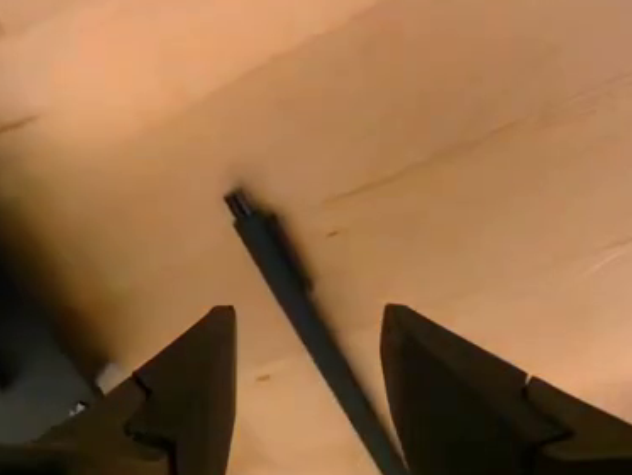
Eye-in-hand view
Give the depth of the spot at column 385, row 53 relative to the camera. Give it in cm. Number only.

14.7

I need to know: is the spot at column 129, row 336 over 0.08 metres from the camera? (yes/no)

Yes

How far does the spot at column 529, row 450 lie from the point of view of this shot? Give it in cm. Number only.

5.9

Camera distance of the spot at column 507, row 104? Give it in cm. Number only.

15.0

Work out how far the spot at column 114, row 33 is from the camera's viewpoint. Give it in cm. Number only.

15.0

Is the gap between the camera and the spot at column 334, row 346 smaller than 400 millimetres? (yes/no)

Yes

